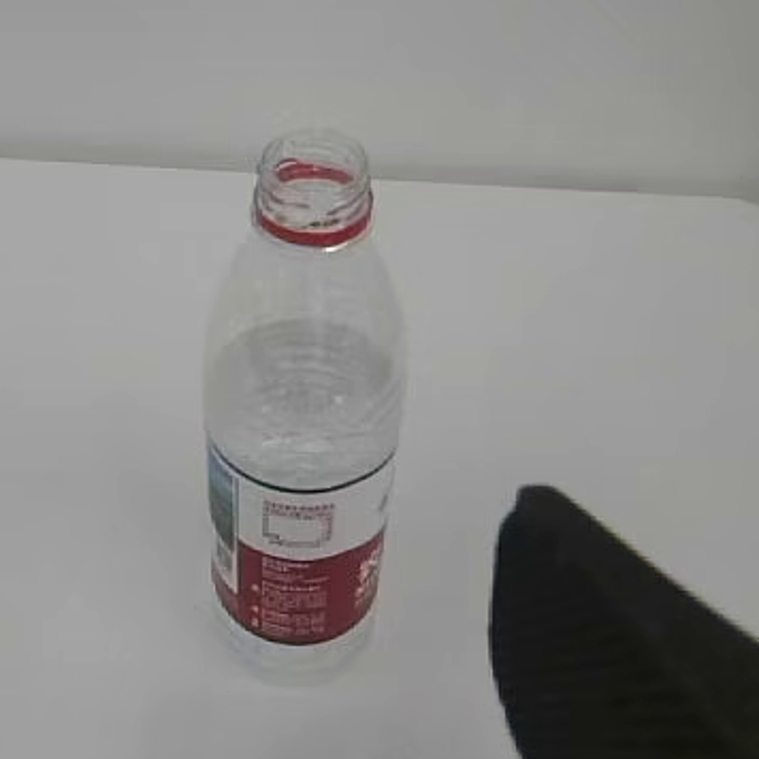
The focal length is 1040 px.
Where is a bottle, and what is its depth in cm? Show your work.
Pixel: (303, 423)
Edges: (203, 400), (404, 400)
Apparent size = 404 - 203 = 201 px
Physical size: about 6.0 cm
Depth = focal length * physical size / apparent size = 1040 * 6.0 / 201 = 31.0 cm
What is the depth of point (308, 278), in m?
0.280
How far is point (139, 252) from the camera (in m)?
0.579
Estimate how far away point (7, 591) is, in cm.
42.6
